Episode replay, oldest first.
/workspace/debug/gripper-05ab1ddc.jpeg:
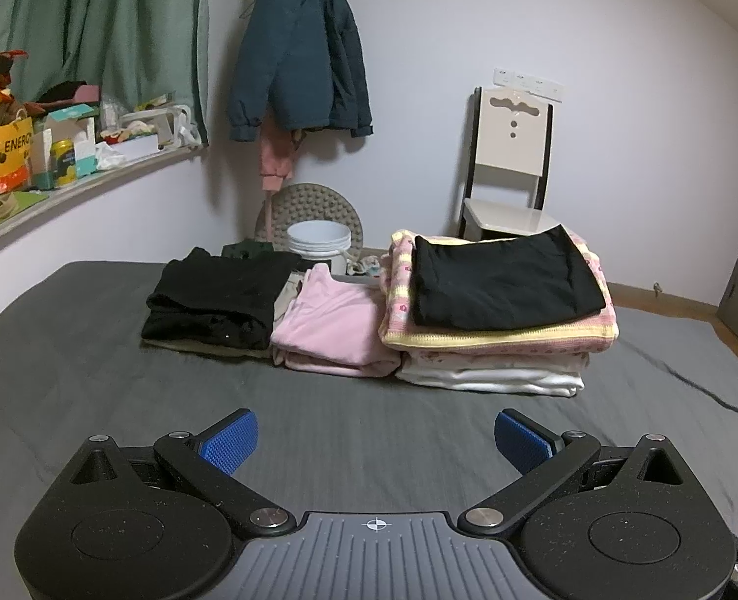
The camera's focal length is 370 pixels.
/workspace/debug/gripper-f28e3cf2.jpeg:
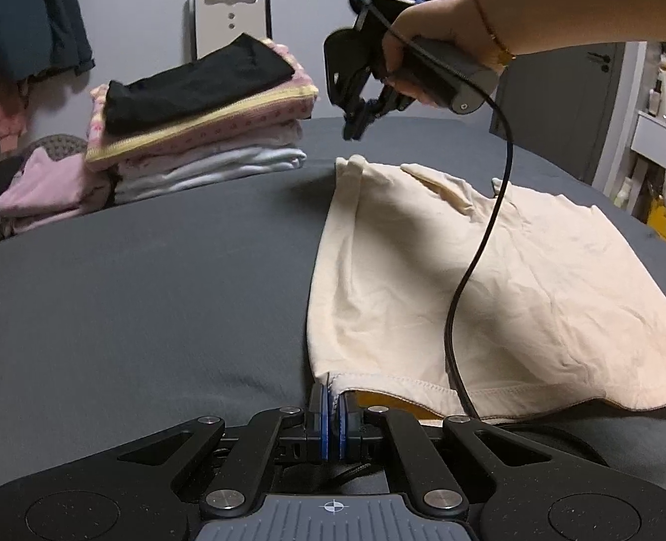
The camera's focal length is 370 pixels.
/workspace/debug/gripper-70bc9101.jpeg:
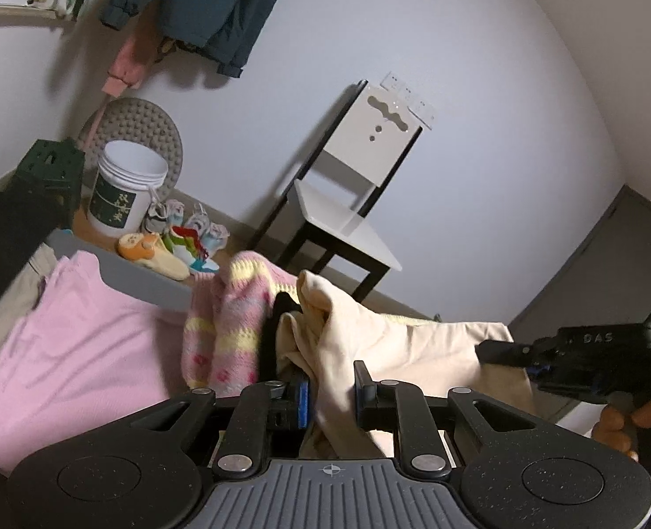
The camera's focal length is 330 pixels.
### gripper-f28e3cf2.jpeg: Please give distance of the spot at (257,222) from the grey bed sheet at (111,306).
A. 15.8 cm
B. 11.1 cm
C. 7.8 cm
A.

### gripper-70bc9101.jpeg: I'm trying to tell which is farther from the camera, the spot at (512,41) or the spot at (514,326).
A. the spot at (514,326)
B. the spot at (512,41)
A.

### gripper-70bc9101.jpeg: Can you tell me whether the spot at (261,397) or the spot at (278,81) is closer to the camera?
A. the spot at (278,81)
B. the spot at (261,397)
B.

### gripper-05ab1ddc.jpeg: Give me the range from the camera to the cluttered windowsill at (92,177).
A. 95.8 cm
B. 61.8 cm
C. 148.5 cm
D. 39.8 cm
B.

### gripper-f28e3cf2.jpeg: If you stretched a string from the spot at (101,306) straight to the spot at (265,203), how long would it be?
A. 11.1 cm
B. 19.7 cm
B.

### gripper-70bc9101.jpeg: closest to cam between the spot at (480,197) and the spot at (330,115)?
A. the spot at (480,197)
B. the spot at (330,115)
B.

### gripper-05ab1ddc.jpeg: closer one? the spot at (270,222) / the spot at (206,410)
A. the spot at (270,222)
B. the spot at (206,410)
B.

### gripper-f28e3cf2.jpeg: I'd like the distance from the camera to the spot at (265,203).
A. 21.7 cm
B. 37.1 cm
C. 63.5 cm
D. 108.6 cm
B.

